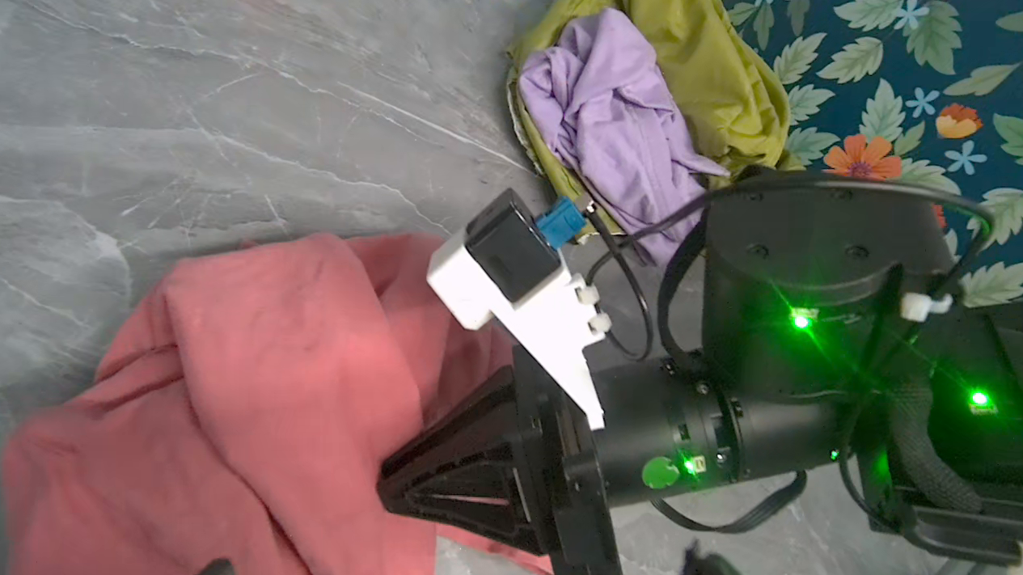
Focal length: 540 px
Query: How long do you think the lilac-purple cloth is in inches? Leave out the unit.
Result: 8
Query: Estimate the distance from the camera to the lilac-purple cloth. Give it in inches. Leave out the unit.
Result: 20
